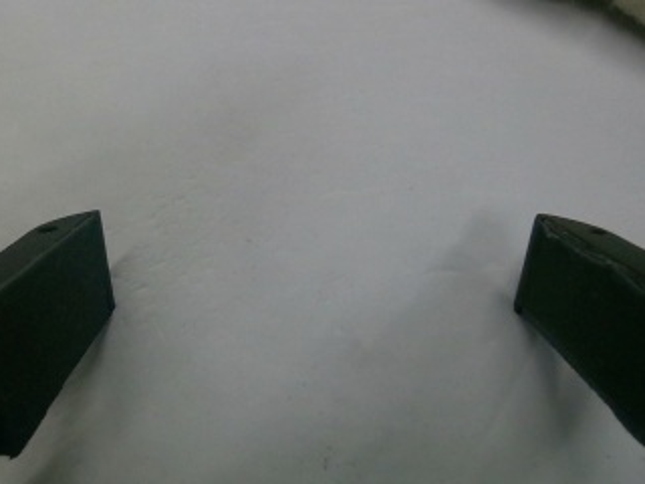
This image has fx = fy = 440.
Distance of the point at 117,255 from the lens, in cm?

I'd estimate 9.8 cm.

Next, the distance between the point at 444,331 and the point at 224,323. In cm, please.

~4.8 cm

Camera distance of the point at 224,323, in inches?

Roughly 3.7 in.

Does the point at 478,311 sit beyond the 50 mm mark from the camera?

Yes.

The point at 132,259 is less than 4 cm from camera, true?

No.

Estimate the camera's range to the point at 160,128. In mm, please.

Its depth is about 114 mm.

